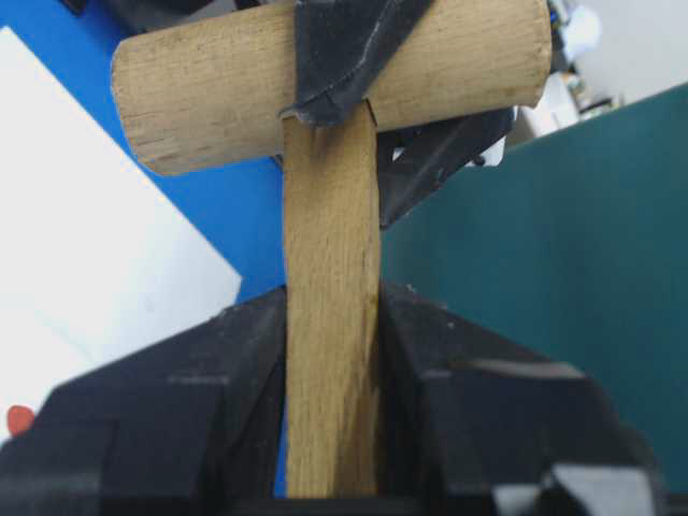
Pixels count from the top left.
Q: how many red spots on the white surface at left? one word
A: One
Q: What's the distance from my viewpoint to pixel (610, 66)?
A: 138 cm.
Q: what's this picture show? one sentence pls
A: A close-up from a gripper camera of a hammer- or mallet-like wooden object, with a round crosspiece on a long straight piece, in front of white, blue and teal surfaces.
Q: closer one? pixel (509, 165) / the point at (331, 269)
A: The point at (331, 269).
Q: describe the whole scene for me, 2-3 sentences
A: A light wooden piece stands upright between blurry dark gripper parts, with a thicker round wooden piece lying across its far end and black material around where they meet. On the left is a white surface with a small red spot near its lower edge, with bright blue beside it. The right side is mostly a plain dark teal surface, with some blurry pale clutter at the top.
